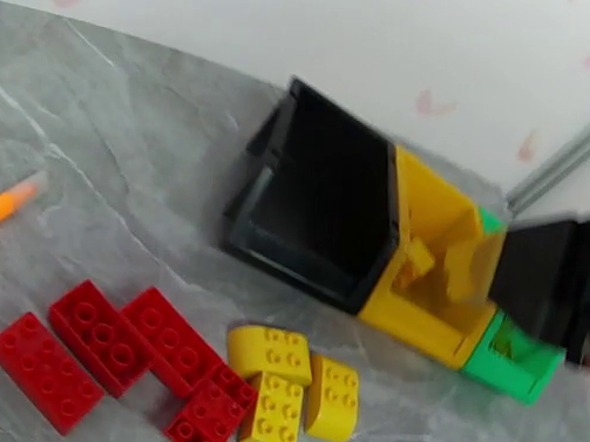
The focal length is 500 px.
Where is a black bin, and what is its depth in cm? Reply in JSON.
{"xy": [312, 218], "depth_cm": 40.8}
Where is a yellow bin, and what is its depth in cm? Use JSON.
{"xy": [409, 307], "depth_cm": 39.4}
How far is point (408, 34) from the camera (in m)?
0.528
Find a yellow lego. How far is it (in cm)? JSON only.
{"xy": [259, 349], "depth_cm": 32.3}
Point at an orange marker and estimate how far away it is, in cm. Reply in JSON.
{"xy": [2, 205], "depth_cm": 26.9}
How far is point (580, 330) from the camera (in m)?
0.188
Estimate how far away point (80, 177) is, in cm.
33.1
